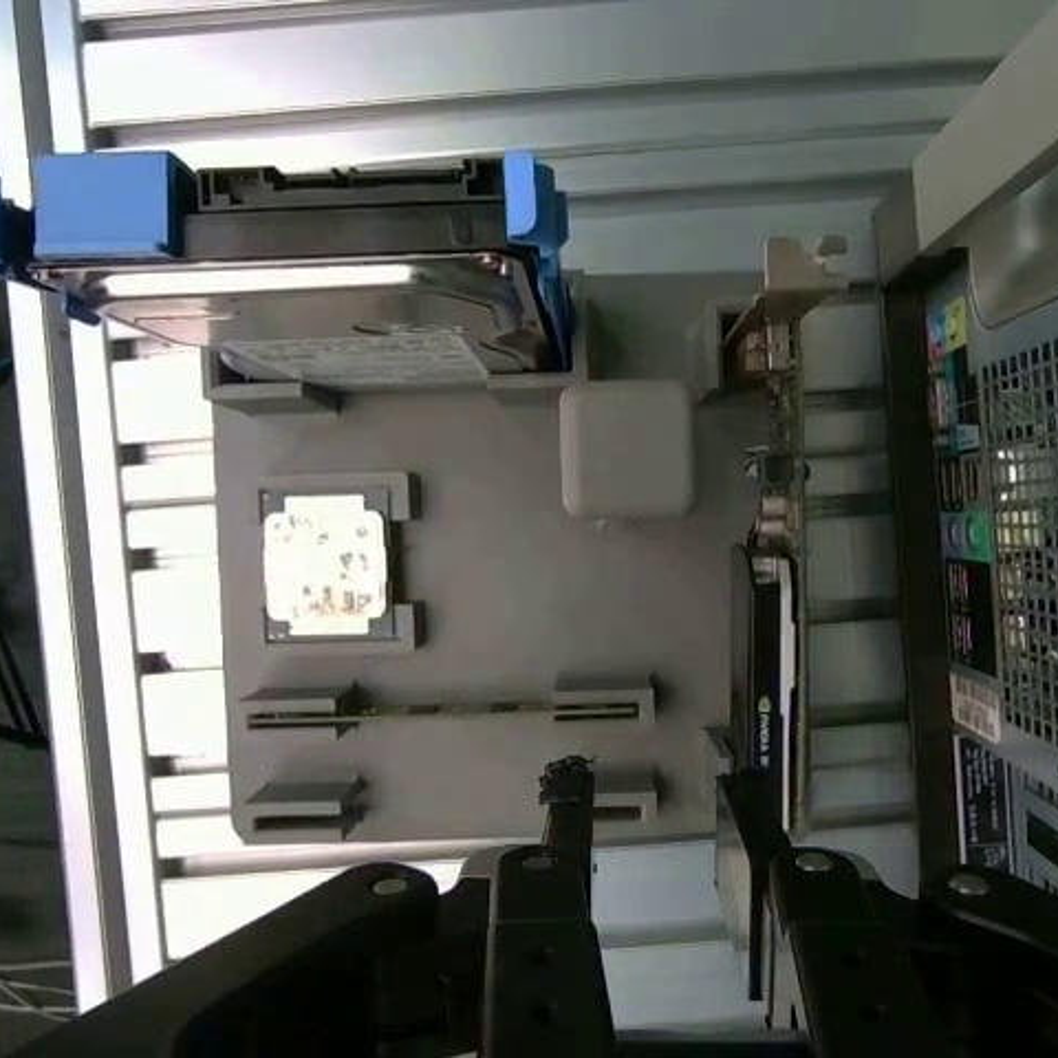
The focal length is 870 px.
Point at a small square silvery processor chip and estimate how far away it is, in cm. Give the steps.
Pixel: (325, 545)
Opposite edges: (325, 497), (325, 635)
Size in pixels = 635 - 497 = 138 px
Physical size ≈ 4.9 cm
Distance from the camera = focal length · physical size / size in pixels = 870 · 4.9 / 138 = 30.9 cm
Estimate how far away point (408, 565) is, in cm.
32.2
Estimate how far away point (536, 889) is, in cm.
9.5
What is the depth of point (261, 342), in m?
0.226
